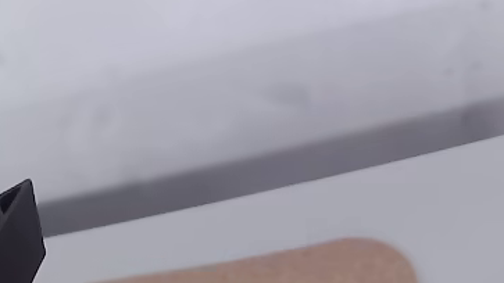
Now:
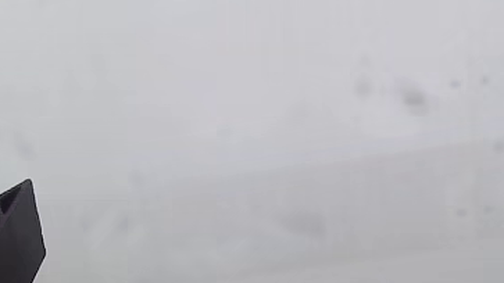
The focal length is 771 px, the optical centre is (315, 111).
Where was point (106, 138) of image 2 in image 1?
[75, 35]
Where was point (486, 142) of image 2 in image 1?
[471, 2]
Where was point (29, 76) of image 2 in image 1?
out of view
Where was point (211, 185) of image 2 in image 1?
[189, 68]
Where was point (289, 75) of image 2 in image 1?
out of view
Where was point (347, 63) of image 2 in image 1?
out of view
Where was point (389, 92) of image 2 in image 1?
out of view
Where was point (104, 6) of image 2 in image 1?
out of view
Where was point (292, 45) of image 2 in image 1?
out of view
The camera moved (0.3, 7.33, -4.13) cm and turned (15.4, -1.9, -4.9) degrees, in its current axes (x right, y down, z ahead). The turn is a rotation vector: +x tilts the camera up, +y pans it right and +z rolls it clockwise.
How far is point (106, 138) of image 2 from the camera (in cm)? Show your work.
In image 1: (75, 35)
Lens distortion: too large to triangulate
Depth ≈ 75.3 cm
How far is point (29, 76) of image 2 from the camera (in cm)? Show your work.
In image 1: out of view, so can't triangulate
Depth ≈ 72.1 cm
